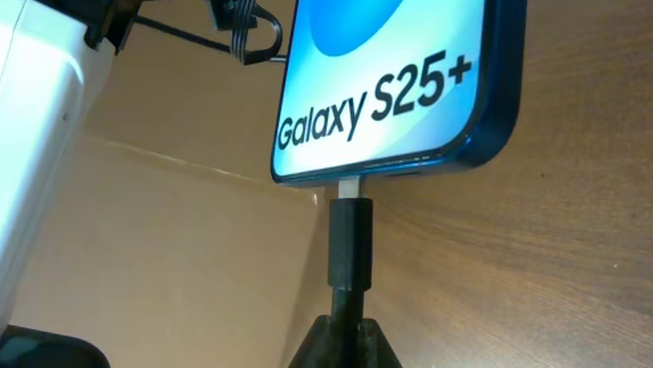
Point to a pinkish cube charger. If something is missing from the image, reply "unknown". unknown
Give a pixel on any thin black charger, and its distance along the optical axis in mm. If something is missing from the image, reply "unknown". (x=351, y=242), 96 millimeters
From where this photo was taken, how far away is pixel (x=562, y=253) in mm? 322
